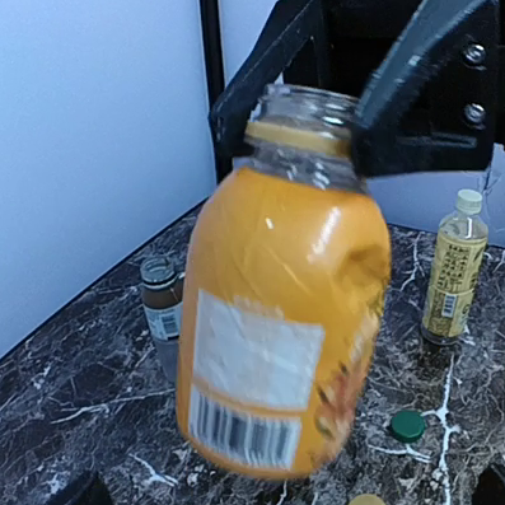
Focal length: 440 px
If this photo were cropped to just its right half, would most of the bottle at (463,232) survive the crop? yes
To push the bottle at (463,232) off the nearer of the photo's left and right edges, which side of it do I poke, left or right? left
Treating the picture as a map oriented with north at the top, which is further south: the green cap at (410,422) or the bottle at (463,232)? the green cap
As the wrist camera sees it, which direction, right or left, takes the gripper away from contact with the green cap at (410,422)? left
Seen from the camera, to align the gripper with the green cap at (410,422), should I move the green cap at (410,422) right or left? left
